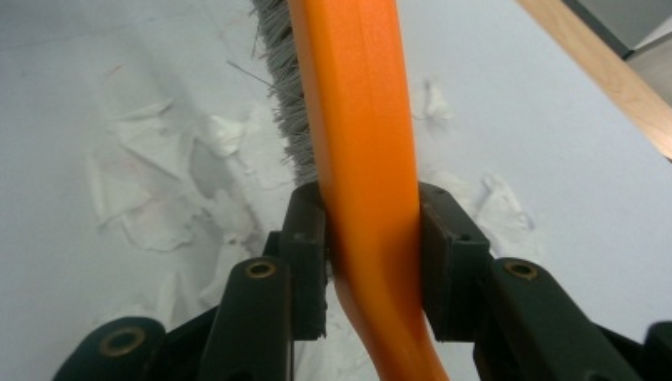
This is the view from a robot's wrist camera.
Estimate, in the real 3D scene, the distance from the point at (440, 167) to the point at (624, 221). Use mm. Best guess: 151 mm.
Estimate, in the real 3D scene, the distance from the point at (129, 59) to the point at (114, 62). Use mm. Best guess: 10 mm.
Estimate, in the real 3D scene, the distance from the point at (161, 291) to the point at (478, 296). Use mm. Best guess: 174 mm.
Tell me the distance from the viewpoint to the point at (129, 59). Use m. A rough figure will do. About 0.26 m.
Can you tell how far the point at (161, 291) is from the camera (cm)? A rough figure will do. Maybe 19 cm.
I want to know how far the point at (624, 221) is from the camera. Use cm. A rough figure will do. About 28 cm from the camera.
